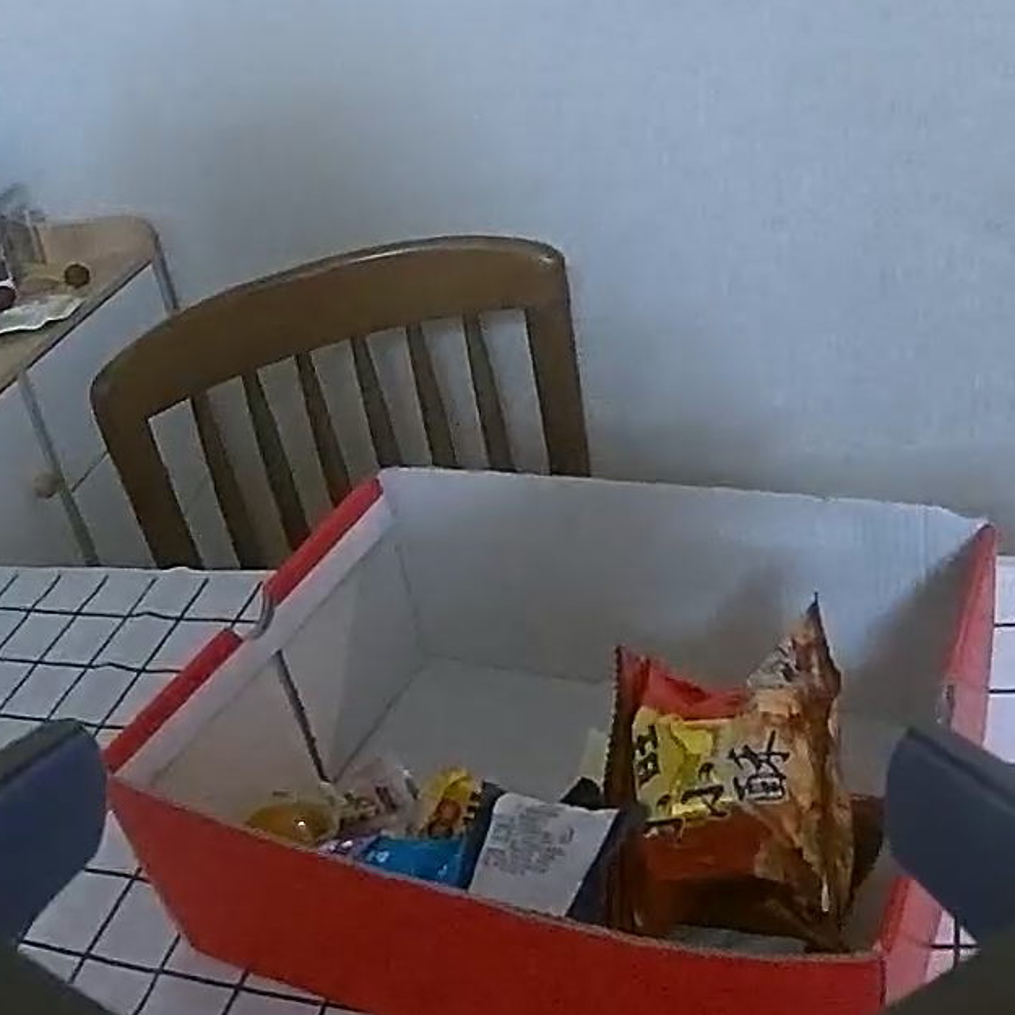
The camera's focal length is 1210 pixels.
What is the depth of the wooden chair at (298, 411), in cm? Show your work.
True size ~ 43.7 cm
Endpoints: (112, 466), (573, 331)
Size in pixels = sqrt((573 - 112)**2 + (466 - 331)**2) = 480 px
Distance from the camera = focal length * true size / size in pixels = 1210 * 43.7 / 480 = 110.2 cm
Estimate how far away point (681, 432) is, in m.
1.306
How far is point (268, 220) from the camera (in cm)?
127.8
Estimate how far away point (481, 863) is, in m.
0.397
